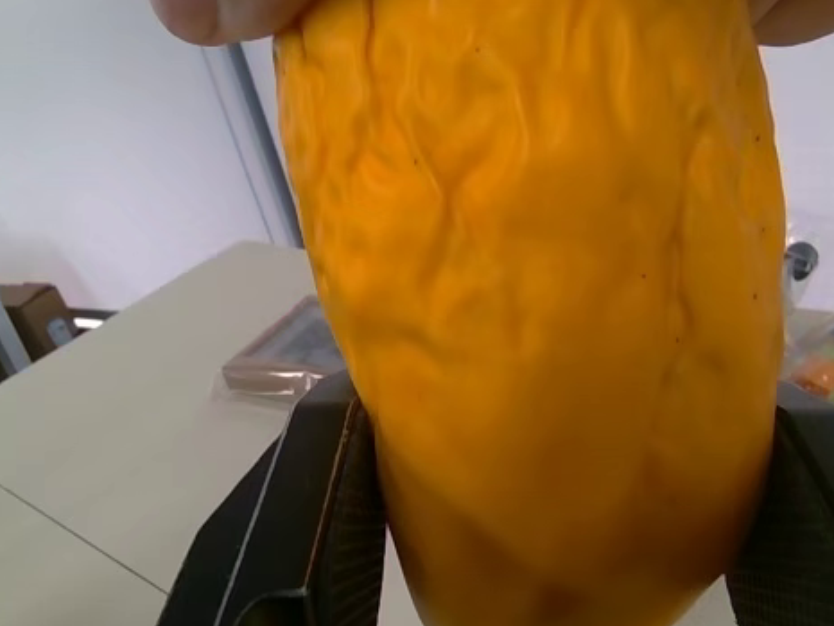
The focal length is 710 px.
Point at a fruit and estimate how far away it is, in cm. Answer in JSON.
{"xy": [537, 291], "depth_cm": 5.9}
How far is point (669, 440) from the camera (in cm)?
6.4
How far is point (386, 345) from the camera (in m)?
0.066
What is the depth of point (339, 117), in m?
0.065
